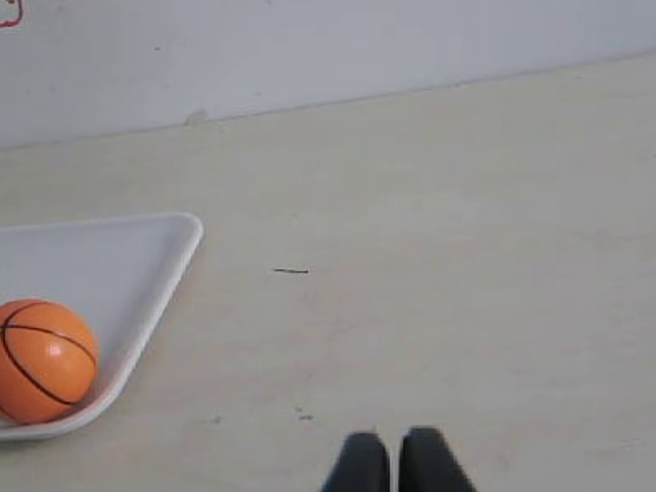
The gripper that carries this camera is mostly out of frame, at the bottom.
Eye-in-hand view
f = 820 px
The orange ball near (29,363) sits 304 mm from the gripper's fingertips.
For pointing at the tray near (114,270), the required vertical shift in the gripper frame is down.
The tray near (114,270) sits 431 mm from the gripper's fingertips.
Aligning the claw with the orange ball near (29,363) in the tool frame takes 161 mm left and 99 mm down.
